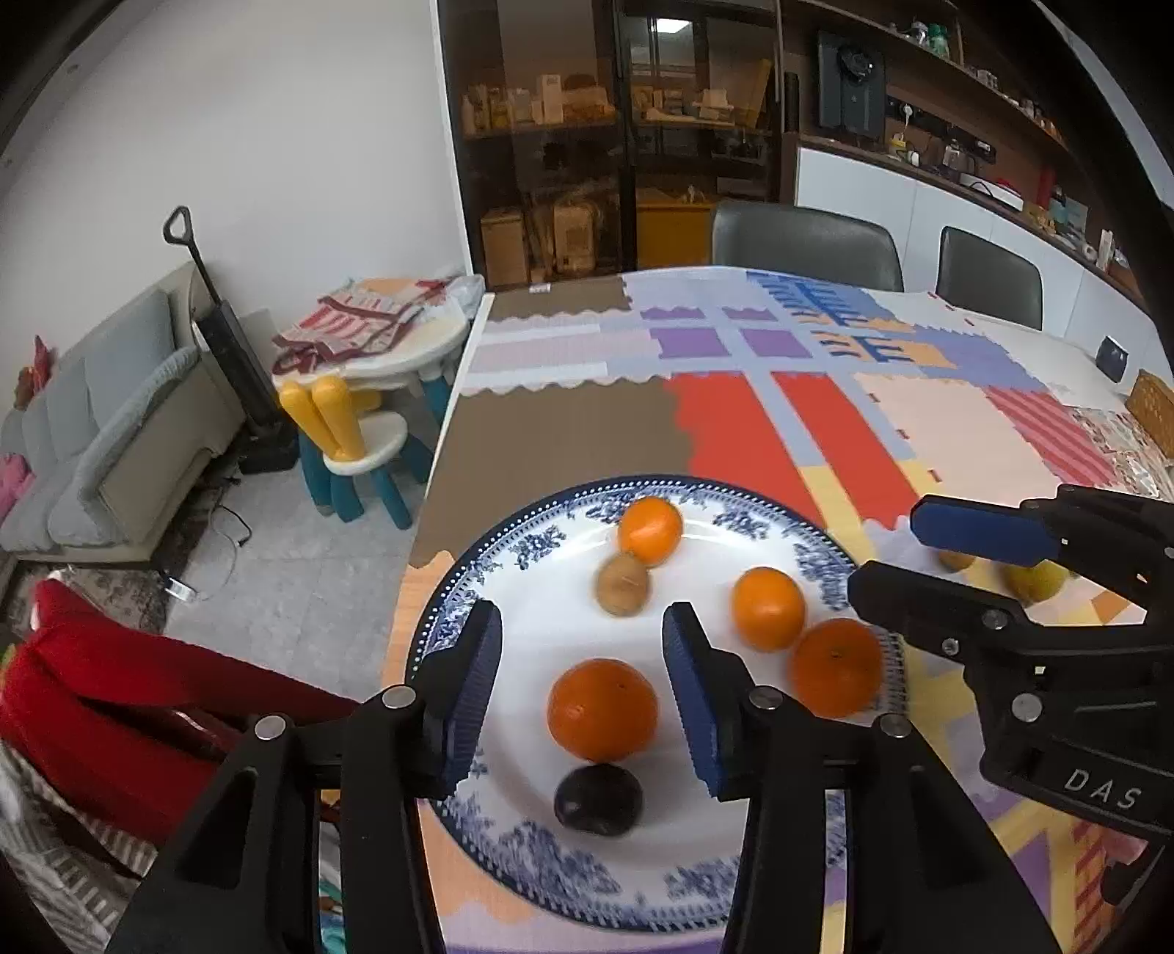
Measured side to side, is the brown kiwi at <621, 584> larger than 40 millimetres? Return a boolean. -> false
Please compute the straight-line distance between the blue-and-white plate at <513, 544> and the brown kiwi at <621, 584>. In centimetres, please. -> The vector from the blue-and-white plate at <513, 544> to the brown kiwi at <621, 584> has a length of 6 centimetres.
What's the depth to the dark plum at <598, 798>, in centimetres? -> From the viewpoint of this photo, the dark plum at <598, 798> is 12 centimetres away.
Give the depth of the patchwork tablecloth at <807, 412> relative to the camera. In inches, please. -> Measured from the camera, the patchwork tablecloth at <807, 412> is 12 inches away.
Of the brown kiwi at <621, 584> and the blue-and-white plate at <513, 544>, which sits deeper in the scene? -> Looking at the brown kiwi at <621, 584> and the blue-and-white plate at <513, 544>, the one further back is the blue-and-white plate.
